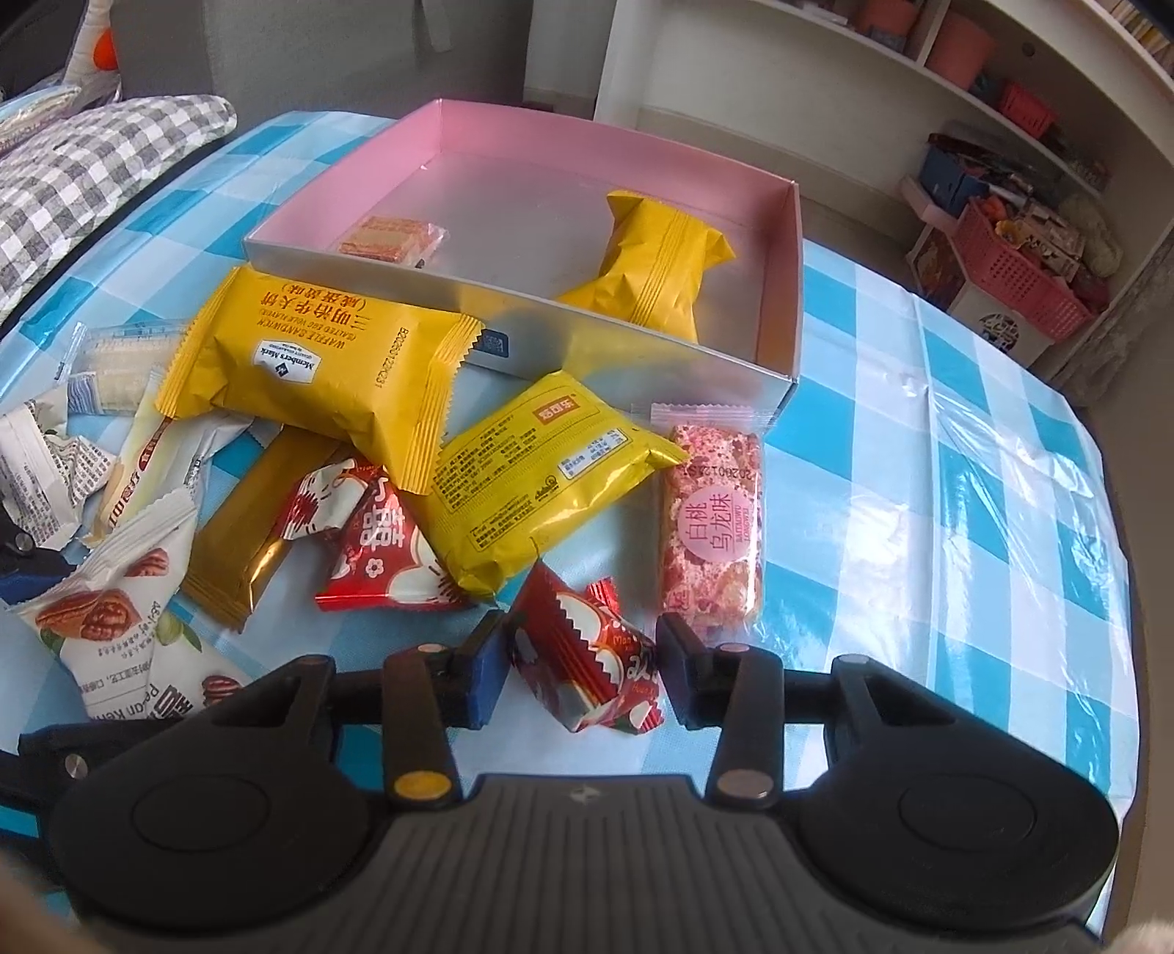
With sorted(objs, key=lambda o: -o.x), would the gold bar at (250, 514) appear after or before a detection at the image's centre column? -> After
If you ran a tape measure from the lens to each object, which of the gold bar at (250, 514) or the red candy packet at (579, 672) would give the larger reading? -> The gold bar
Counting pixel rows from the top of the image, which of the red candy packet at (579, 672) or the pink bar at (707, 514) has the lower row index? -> The pink bar
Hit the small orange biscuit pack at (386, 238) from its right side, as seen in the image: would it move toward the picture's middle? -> No
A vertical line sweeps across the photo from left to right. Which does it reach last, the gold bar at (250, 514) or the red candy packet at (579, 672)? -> The red candy packet
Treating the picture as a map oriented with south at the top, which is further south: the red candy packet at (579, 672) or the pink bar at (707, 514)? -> The pink bar
